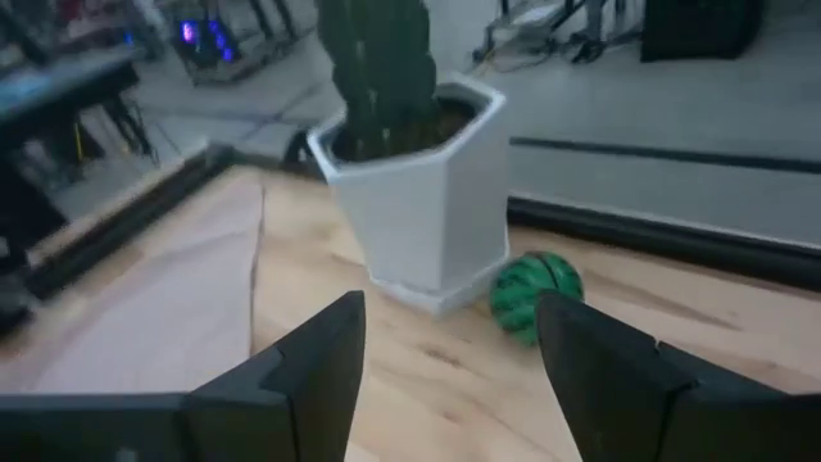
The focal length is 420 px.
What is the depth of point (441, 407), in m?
0.28
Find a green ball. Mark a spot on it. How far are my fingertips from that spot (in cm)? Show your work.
Where the fingertips would meet: at (452, 305), depth ≈ 10.9 cm
Green ball: at (540, 271), depth ≈ 27.1 cm
Ahead = object depth - fingertip depth = 27.1 - 10.9 = 16.2 cm
Right of the fingertips ≈ 7.3 cm
Down from the fingertips ≈ 0.6 cm
Straight-line distance = √(ahead² + right² + down²) = √(16.2² + 7.3² + 0.6²) = 17.8 cm
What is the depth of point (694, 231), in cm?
30.6
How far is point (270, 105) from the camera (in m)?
3.45
